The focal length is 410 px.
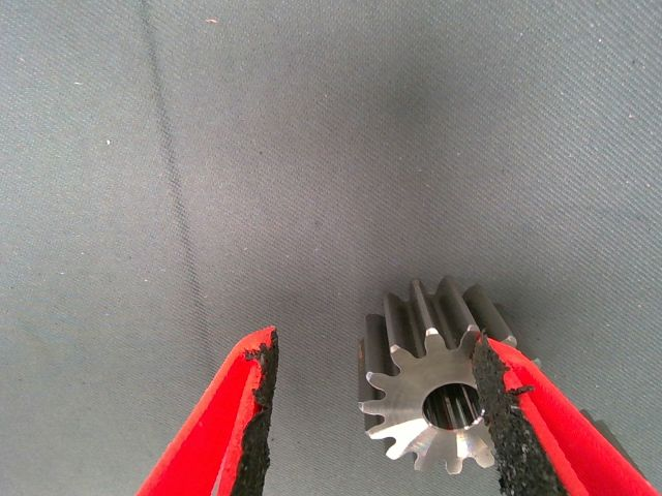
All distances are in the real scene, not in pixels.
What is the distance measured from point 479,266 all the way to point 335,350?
0.06 metres

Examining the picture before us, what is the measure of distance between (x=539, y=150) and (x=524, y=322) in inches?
2.19

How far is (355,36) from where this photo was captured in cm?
10.1

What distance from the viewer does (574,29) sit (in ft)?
0.33

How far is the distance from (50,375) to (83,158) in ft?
0.28

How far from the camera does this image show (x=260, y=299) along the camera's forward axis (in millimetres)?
131

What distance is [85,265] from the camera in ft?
0.42

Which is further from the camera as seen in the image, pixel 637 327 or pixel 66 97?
pixel 637 327

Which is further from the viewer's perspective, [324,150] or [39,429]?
[39,429]

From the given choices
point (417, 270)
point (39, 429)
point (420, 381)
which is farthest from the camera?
point (39, 429)

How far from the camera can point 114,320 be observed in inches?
5.35

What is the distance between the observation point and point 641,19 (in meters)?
0.10

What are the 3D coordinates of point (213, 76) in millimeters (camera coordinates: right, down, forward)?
(-33, -47, 106)

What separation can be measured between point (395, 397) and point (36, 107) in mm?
125

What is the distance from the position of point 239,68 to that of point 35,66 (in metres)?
0.06

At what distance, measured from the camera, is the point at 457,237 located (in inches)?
4.74

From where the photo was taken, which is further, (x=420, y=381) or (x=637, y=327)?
(x=637, y=327)

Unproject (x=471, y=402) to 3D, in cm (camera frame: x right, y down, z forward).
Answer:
(3.6, 4.0, 10.8)

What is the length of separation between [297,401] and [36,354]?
0.10 metres

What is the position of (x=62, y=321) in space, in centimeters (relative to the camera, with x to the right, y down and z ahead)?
(-9.4, 2.3, 13.7)

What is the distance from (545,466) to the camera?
6.4 cm

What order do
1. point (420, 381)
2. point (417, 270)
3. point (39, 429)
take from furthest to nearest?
point (39, 429) > point (417, 270) > point (420, 381)

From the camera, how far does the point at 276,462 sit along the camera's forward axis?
0.525 feet
